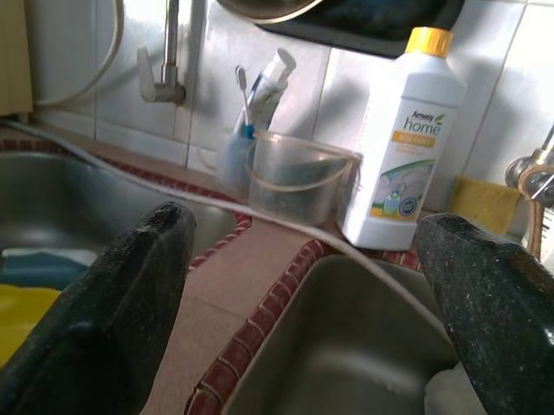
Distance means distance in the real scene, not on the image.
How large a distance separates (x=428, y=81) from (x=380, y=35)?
0.316 ft

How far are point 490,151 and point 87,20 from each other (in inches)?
23.83

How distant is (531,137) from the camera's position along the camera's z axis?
1.252ft

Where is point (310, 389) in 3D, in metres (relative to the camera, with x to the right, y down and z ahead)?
(0.039, 0.207, 0.384)

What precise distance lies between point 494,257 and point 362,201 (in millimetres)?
303

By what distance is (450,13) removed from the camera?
363 mm

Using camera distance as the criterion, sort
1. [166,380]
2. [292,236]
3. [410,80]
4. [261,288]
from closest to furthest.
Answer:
[166,380]
[261,288]
[410,80]
[292,236]

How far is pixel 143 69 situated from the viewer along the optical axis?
17.70 inches

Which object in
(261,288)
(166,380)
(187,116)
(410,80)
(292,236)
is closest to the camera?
(166,380)

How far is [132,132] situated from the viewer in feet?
1.870

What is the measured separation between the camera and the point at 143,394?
0.221 feet

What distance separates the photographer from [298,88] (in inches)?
18.12

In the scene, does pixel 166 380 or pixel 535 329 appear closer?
pixel 535 329

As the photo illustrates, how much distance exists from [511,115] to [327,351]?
0.340 meters

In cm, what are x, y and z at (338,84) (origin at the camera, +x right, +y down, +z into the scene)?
(7.9, -15.1, 44.2)

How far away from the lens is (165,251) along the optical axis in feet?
0.254

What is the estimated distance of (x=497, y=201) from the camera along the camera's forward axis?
1.249 ft

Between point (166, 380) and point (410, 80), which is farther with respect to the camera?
point (410, 80)

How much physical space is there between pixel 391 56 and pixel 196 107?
0.280 metres

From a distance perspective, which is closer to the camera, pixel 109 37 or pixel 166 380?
pixel 166 380

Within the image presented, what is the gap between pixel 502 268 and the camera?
68 millimetres

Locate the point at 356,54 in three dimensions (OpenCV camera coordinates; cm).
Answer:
(9.9, -18.1, 42.6)

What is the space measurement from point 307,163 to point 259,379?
0.694ft
